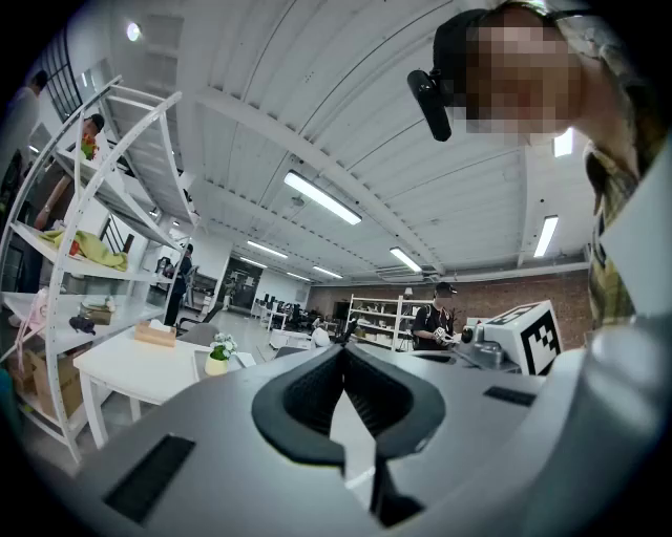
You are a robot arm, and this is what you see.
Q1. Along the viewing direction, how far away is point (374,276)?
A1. around 5.34 m

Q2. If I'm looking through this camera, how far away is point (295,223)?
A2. around 3.57 m

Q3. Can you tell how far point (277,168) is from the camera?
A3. around 2.06 m

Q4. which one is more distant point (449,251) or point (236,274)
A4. point (236,274)

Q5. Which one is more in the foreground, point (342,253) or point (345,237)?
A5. point (345,237)

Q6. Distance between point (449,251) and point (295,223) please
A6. around 3.60 m

